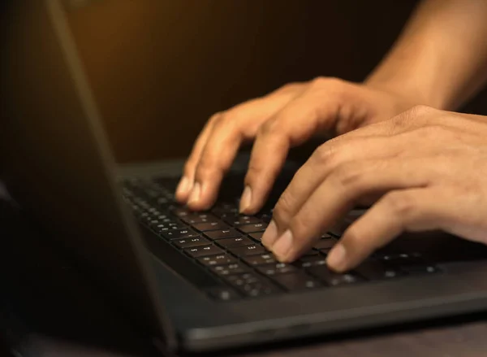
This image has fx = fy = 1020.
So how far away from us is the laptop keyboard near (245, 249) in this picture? Approximately 61.1 cm
